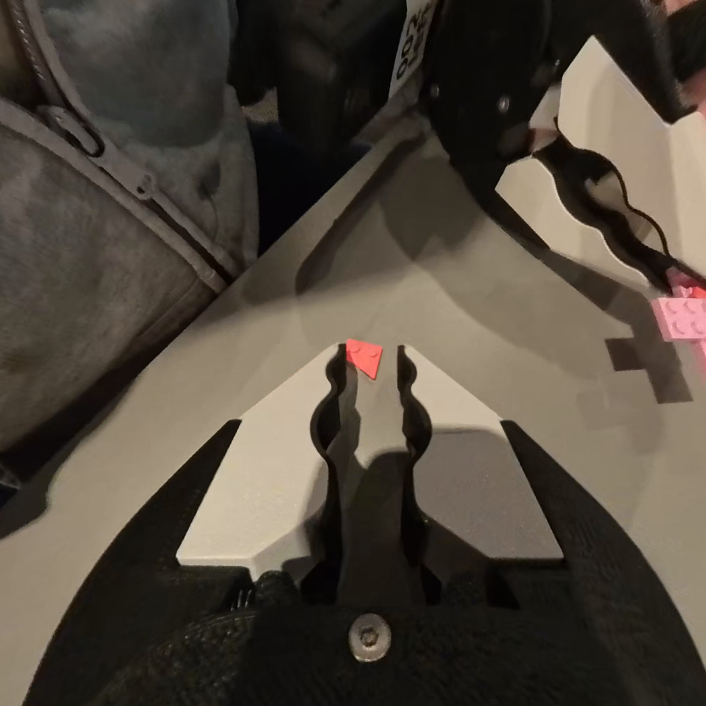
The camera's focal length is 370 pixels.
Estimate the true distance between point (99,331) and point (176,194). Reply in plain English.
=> It comes to 6.0 centimeters.
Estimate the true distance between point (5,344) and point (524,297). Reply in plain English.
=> It comes to 19.9 centimeters.
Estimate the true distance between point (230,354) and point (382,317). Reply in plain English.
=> It comes to 7.1 centimeters.
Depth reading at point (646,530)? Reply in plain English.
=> It's 13.2 centimeters away.
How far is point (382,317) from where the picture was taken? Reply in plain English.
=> Maybe 17.5 centimeters.
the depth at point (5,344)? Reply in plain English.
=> 11.8 centimeters, roughly.
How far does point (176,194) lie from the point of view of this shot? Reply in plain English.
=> Around 15.2 centimeters.
